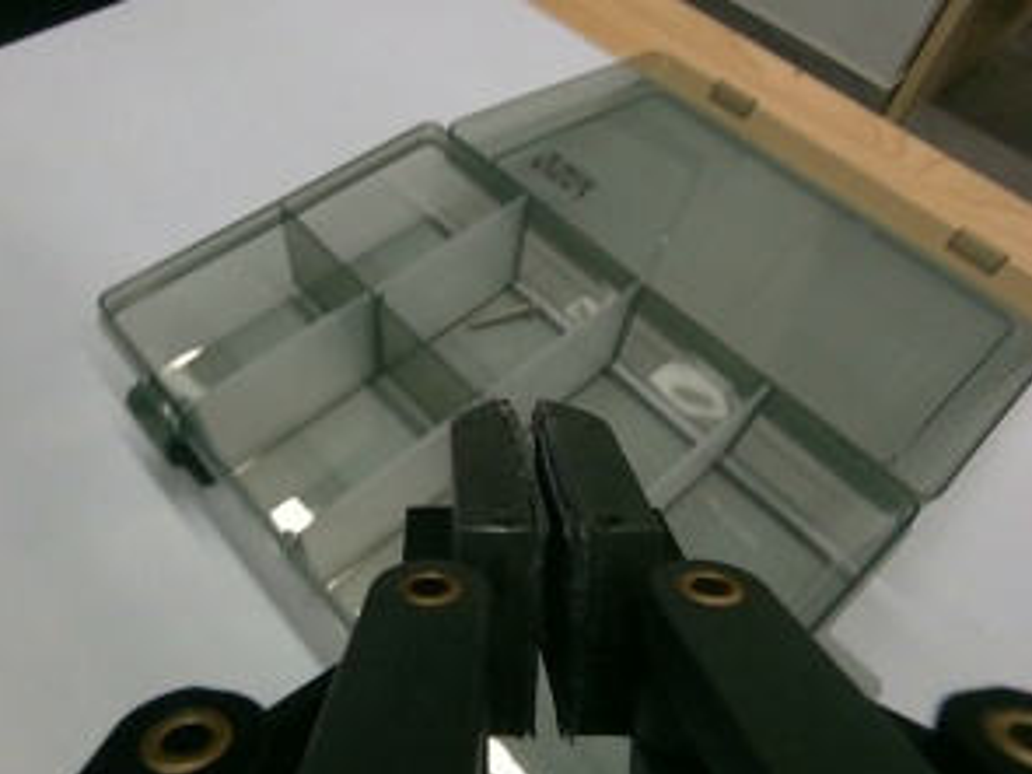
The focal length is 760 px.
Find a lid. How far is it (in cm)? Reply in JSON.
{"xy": [869, 302], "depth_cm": 27.9}
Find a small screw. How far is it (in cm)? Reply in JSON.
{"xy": [516, 309], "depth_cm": 27.3}
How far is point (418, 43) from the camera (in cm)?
35.8
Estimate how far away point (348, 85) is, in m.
0.339
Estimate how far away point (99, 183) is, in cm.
30.2
